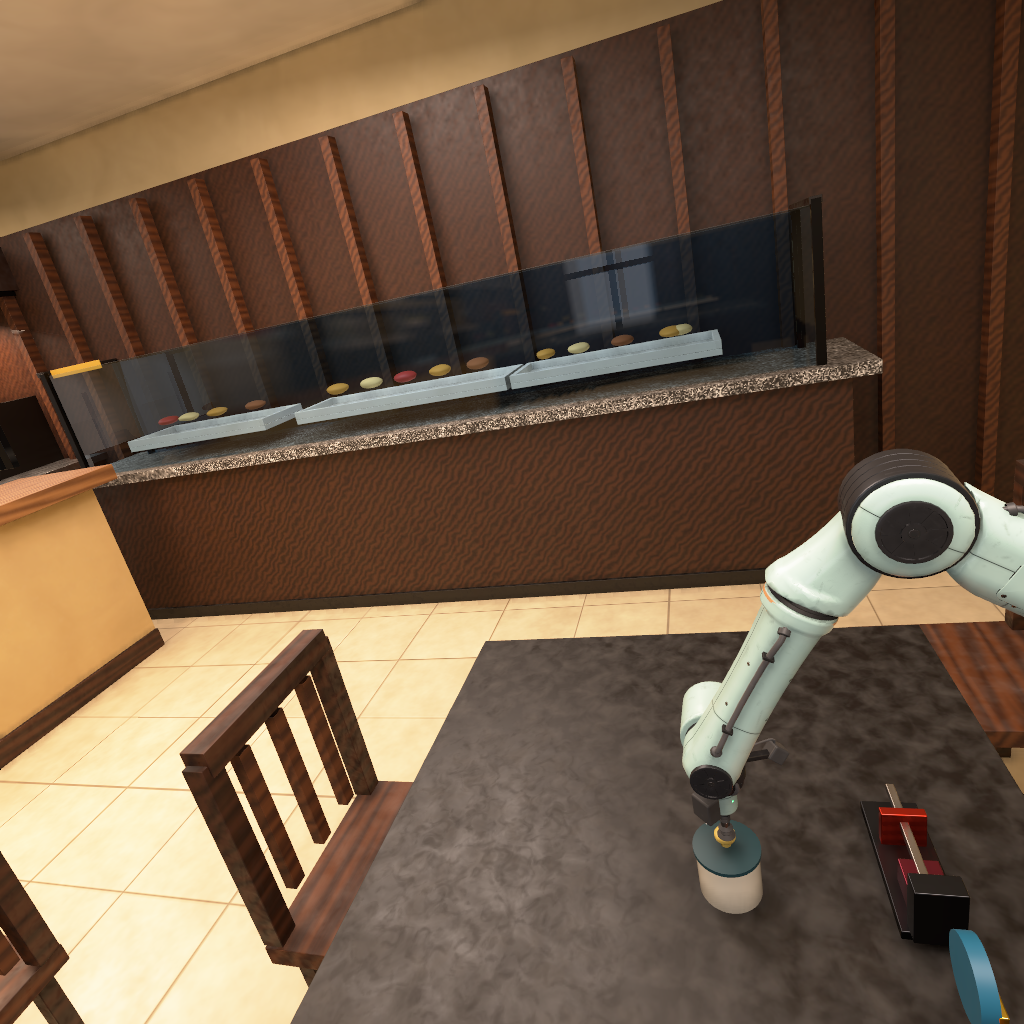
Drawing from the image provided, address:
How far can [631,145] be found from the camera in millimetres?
3277

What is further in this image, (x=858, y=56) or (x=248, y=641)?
(x=248, y=641)

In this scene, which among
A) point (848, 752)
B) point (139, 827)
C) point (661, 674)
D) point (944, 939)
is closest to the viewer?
point (944, 939)

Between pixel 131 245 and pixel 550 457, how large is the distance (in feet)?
10.715

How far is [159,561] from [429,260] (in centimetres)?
266.8

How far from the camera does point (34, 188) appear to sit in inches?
178.17

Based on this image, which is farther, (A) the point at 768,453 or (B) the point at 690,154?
(B) the point at 690,154

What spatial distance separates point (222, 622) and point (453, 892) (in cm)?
359.7

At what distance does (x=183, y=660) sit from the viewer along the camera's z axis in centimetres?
373.8

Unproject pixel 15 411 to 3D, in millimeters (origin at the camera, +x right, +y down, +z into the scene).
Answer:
(-3741, -757, 4741)

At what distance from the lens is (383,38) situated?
361.5 centimetres

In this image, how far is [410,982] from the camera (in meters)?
0.911

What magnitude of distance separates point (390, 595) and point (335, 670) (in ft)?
7.300

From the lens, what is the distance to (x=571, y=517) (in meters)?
3.359

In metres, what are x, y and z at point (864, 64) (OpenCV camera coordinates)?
(1.638, -2.080, 2.924)

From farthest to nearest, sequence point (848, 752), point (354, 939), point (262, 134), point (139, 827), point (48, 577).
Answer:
point (262, 134), point (48, 577), point (139, 827), point (848, 752), point (354, 939)

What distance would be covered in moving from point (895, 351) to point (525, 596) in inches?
93.68

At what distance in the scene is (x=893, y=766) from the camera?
1089 mm

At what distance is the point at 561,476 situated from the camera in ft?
10.777

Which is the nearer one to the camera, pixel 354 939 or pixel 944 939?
pixel 944 939

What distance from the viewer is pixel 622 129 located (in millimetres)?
3260

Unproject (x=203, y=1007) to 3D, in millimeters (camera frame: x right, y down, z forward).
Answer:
(-849, 1364, 1732)

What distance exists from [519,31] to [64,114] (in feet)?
9.541
